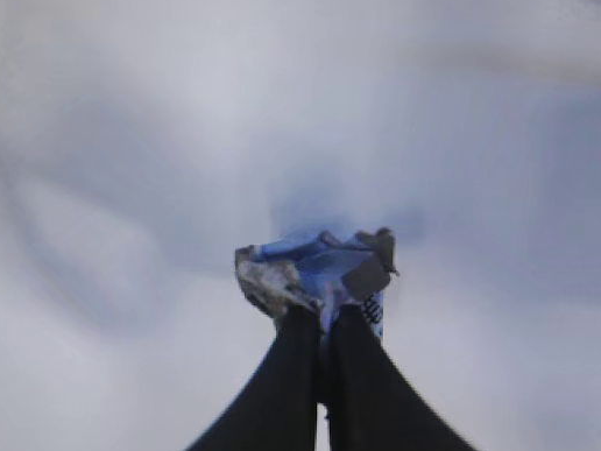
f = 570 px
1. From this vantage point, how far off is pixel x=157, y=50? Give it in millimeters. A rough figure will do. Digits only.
130
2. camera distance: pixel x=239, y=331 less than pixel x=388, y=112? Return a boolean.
false
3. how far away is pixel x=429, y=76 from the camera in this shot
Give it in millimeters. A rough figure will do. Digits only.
118
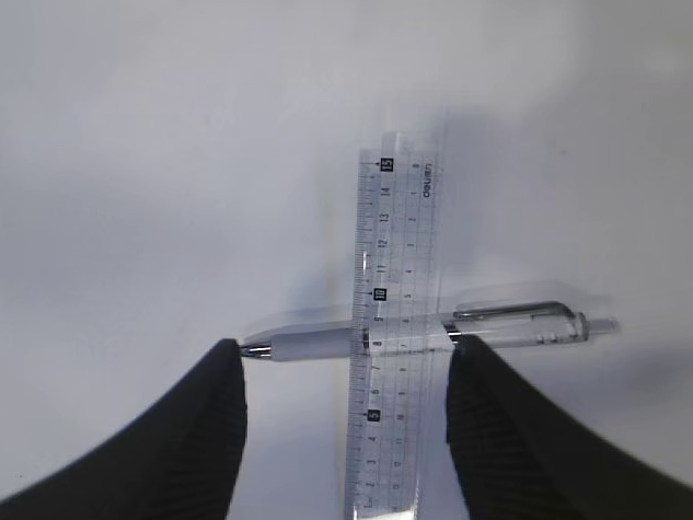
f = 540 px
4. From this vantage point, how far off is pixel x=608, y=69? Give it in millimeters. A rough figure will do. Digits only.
208
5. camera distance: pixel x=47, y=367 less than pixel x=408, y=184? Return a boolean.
false
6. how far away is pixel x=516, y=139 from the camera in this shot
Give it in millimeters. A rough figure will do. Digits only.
213
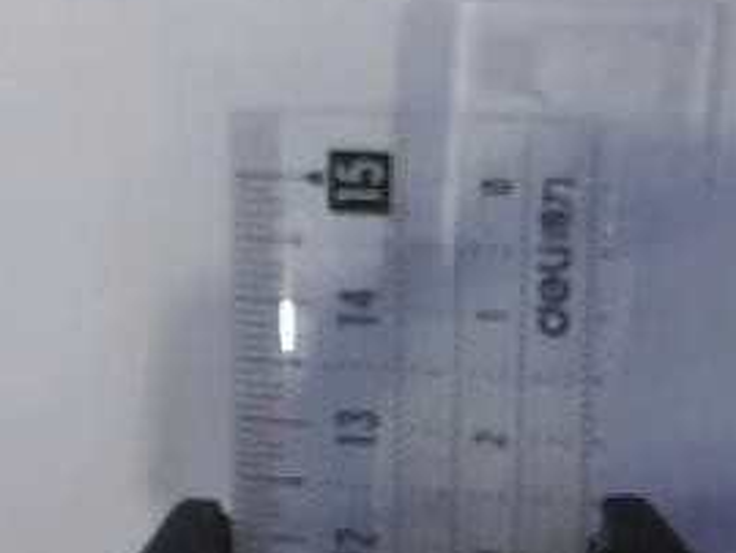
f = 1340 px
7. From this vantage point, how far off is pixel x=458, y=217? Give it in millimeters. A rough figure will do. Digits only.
101
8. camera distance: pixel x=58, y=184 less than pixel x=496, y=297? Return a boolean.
false
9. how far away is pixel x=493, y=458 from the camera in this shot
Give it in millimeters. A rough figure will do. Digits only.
105
